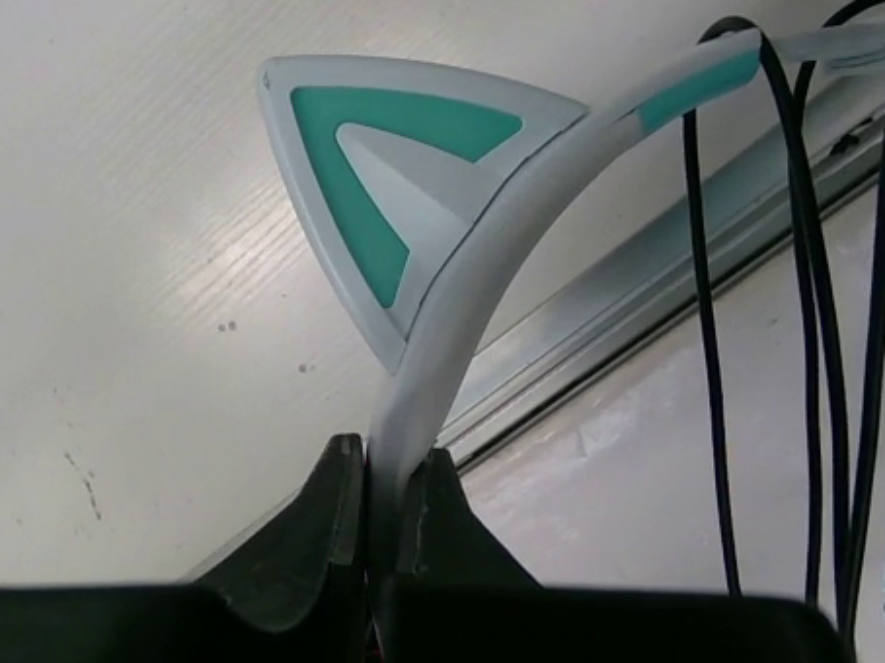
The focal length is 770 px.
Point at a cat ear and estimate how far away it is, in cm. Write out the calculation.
Position in the image: (394, 149)
Edges: (259, 70), (471, 227)
Size in pixels = sqrt((471 - 259)^2 + (227 - 70)^2) = 264 px
Physical size ≈ 4.1 cm
Depth = focal length * physical size / size in pixels = 770 * 4.1 / 264 = 12.0 cm
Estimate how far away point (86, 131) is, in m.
0.338
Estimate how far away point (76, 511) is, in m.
0.405
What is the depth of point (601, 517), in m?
0.365
